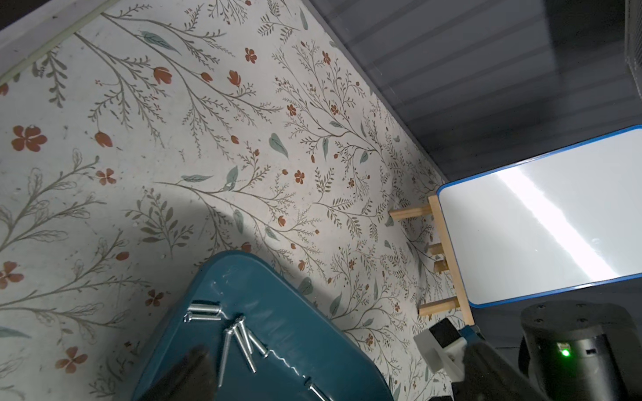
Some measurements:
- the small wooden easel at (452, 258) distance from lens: 46.5 centimeters
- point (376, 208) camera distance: 48.0 centimeters
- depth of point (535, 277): 45.1 centimeters
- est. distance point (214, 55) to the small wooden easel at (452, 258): 42.2 centimeters
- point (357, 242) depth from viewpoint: 42.7 centimeters
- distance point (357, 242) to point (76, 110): 33.1 centimeters
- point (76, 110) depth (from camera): 21.3 centimeters
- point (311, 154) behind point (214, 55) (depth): 8.7 centimeters
